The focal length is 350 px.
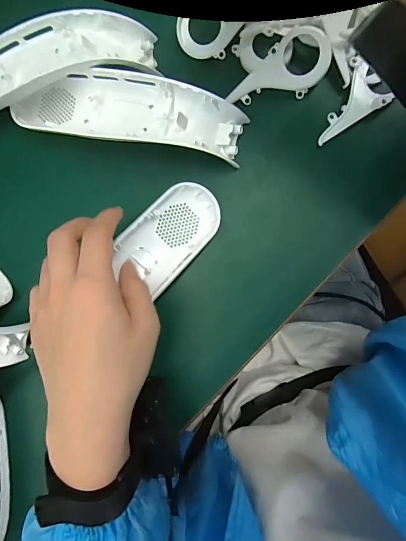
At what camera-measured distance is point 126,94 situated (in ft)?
0.925

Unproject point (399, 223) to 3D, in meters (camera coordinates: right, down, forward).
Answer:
(0.317, -0.075, 0.570)

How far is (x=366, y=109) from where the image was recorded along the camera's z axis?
295 millimetres

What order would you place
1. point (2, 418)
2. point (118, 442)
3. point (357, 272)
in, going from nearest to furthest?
1. point (118, 442)
2. point (2, 418)
3. point (357, 272)

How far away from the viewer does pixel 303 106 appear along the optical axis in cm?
29.9

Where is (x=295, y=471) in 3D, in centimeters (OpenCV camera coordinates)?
(6.6, 14.5, 25.5)

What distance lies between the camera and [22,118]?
304 millimetres

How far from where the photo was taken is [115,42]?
0.288 metres

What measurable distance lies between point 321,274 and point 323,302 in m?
0.174

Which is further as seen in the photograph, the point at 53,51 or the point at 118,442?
the point at 53,51

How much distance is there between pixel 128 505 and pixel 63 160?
27.7cm

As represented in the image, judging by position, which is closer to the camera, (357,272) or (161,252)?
(161,252)

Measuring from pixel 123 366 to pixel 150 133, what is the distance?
0.178 m

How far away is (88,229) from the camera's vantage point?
230mm

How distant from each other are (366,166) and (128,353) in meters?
0.250

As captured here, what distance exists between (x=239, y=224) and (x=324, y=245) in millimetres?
77

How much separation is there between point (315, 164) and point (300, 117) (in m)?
0.041

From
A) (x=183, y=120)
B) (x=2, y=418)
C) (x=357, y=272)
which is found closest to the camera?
(x=183, y=120)

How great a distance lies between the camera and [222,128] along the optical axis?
0.961 feet

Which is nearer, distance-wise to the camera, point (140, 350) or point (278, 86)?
point (140, 350)

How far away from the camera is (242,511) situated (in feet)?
0.717

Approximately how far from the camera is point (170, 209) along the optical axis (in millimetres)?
305

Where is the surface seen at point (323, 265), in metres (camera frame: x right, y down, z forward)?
(0.106, -0.004, 0.313)
